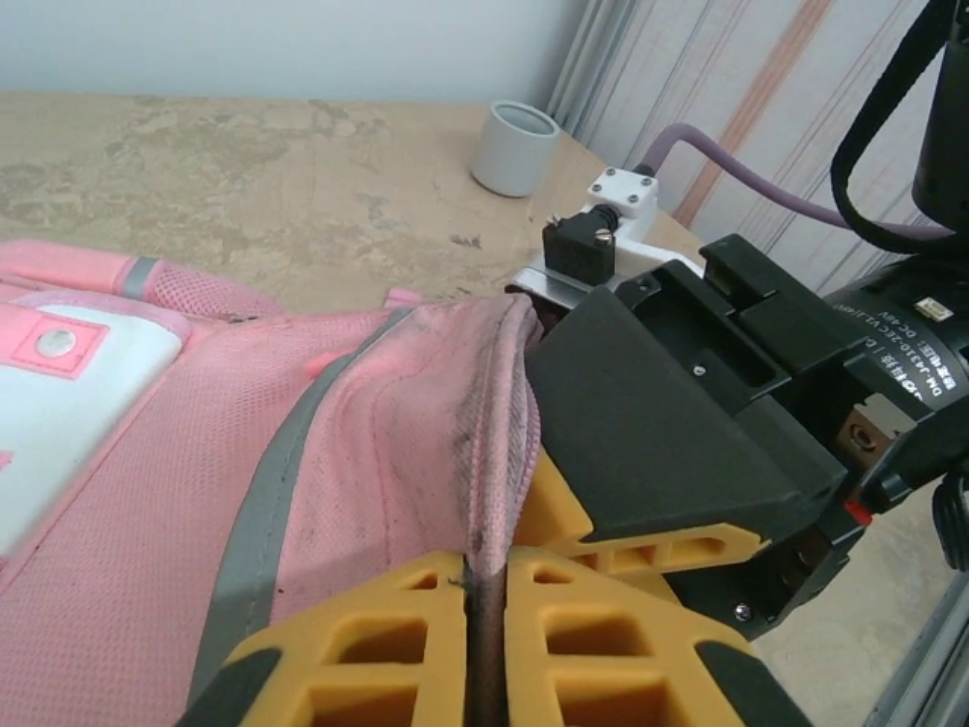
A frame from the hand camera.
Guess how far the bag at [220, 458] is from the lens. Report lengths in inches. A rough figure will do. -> 8 in
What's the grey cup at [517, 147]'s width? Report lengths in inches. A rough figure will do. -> 3 in
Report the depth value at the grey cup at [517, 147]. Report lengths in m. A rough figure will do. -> 0.58 m
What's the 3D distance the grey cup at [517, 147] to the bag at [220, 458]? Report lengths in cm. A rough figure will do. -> 46 cm
